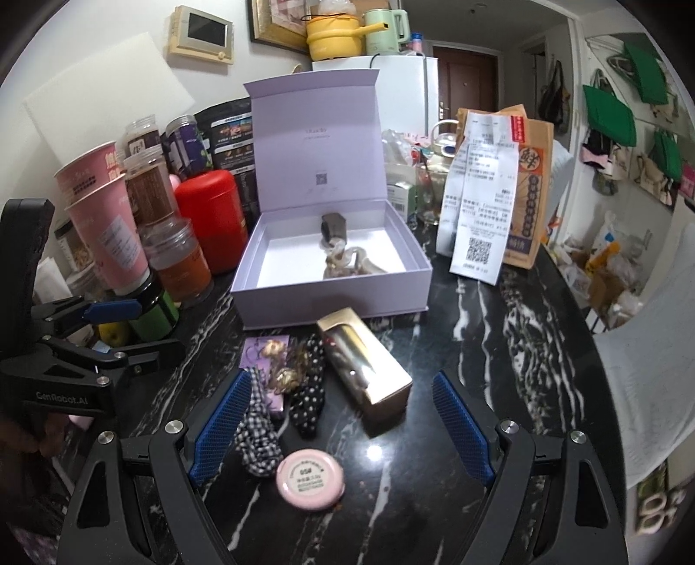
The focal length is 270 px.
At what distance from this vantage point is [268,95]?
36.2cm

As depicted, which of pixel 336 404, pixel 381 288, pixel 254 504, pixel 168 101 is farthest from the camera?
pixel 168 101

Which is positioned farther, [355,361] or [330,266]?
[330,266]

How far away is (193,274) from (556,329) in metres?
0.489

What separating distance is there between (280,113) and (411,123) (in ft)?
2.386

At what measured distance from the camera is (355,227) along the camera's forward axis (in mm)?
466

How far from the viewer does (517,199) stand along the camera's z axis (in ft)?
0.997

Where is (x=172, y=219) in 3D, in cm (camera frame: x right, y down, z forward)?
(-23.2, -10.6, 30.1)

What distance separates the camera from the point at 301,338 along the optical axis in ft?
0.953

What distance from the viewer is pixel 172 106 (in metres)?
0.348

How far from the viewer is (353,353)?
0.218 m

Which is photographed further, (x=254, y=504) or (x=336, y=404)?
(x=336, y=404)

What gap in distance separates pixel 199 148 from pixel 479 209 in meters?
0.444

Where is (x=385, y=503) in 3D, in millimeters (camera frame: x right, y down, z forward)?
(32, 154, 155)

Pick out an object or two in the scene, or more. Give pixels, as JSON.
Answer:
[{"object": "purple card", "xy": [260, 348]}]

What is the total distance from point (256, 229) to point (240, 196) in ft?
0.318

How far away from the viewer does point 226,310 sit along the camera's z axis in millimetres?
334

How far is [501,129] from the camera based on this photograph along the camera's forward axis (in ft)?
0.869
